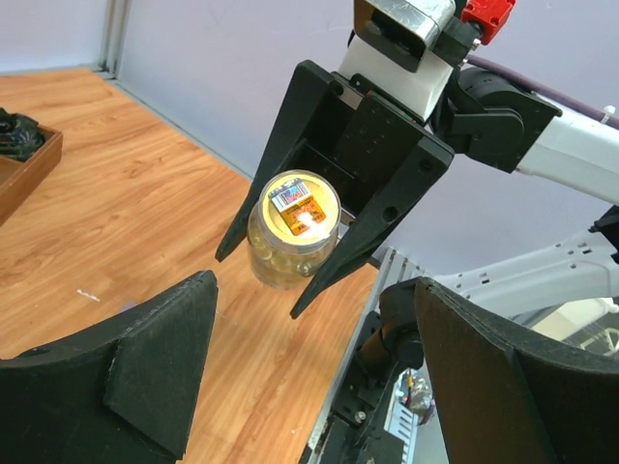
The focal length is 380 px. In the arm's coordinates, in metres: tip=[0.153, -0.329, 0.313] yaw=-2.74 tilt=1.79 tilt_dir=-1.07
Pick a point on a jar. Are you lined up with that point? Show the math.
Jar: pixel (293, 222)
Going straight down, the gripper lands: below the picture
Gap right in the picture ≈ -0.011 m
Gap up in the picture ≈ 0.036 m
Picture right, in the arm's axes = (cos(yaw), sin(yaw)) = (cos(-2.74), sin(-2.74)) = (-0.920, -0.391)
Picture up, in the arm's axes = (-sin(yaw), cos(yaw)) = (0.391, -0.920)
Move = gap right × picture right + gap up × picture up = -0.011 × (-0.920, -0.391) + 0.036 × (0.391, -0.920) = (0.024, -0.029) m
Goal = tip + move = (0.153, -0.329) + (0.024, -0.029) = (0.177, -0.358) m
Distance to move = √(0.024² + (-0.029)²) = 0.038 m
Lined up (within 0.02 m)? 0.038 ≥ 0.02, so no
